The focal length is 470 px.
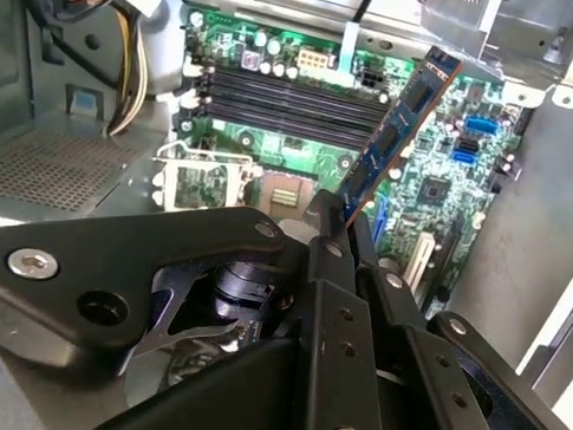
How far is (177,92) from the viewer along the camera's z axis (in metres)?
0.332

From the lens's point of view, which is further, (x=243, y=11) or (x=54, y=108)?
(x=54, y=108)

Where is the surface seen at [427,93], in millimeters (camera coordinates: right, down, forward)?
(42, -36, 138)

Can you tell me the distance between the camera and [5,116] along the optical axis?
325 mm

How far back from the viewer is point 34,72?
1.144 feet

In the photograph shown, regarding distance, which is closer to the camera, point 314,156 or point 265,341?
point 265,341

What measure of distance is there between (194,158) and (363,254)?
23.2 cm

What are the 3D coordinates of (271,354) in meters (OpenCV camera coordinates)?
(-0.003, 0.025, 0.082)

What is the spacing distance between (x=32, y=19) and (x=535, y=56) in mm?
344

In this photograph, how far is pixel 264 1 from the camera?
0.316m

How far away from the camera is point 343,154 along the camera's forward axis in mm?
347

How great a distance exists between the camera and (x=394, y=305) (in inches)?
4.36

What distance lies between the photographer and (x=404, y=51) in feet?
1.042

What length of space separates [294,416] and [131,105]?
0.309 meters

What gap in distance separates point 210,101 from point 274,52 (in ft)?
0.185

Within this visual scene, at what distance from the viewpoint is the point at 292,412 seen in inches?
2.75

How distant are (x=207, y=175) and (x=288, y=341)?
0.286 metres

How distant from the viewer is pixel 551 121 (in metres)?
0.300

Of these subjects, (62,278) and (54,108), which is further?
(54,108)

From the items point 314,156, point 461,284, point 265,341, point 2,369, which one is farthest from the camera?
point 461,284

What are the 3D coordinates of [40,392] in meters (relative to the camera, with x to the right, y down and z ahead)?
(-0.033, 0.024, 0.065)

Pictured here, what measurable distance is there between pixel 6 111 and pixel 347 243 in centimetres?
28.8

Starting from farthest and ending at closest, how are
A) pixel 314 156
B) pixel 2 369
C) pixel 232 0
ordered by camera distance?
pixel 314 156
pixel 232 0
pixel 2 369
